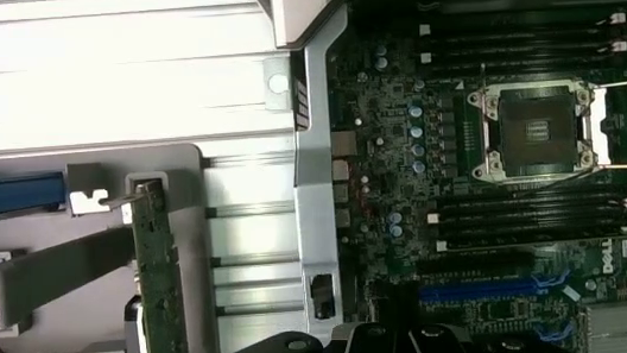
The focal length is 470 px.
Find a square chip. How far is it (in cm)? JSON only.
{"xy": [539, 125], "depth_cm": 35.4}
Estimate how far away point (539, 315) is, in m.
0.359
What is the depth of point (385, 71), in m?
0.352
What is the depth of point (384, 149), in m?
0.353
